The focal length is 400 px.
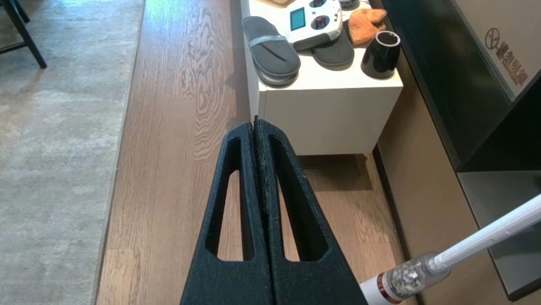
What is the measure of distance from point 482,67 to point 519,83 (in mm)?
97

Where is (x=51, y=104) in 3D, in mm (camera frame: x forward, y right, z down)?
(1460, -863, -190)

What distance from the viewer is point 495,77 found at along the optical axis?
834 mm

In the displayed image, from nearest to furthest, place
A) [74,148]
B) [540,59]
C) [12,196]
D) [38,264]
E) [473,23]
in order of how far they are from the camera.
[540,59], [473,23], [38,264], [12,196], [74,148]

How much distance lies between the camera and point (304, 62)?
1.12 m

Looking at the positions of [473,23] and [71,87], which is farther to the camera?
[71,87]

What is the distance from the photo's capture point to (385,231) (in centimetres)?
129.5

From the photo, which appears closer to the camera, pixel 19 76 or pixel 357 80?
pixel 357 80

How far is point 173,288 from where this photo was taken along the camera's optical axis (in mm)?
1114

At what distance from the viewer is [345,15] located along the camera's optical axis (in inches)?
49.90

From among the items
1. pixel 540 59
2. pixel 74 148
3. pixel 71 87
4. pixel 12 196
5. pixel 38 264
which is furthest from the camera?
pixel 71 87

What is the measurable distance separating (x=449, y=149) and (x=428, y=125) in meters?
0.13

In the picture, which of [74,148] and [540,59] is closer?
[540,59]

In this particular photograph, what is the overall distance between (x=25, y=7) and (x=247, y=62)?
1.35 metres

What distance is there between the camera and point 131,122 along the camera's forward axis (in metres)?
1.45

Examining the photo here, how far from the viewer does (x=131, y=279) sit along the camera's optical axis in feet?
3.64

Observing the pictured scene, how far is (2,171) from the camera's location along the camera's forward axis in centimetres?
126.2

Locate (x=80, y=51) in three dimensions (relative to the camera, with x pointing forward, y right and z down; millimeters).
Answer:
(1653, -842, -448)

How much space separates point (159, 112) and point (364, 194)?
80.3 cm

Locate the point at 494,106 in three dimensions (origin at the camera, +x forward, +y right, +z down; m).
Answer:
(0.835, 0.436, -0.092)

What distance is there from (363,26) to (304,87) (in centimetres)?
27.2

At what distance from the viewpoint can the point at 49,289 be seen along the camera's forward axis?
105.7 cm

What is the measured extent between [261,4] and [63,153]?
85.6cm
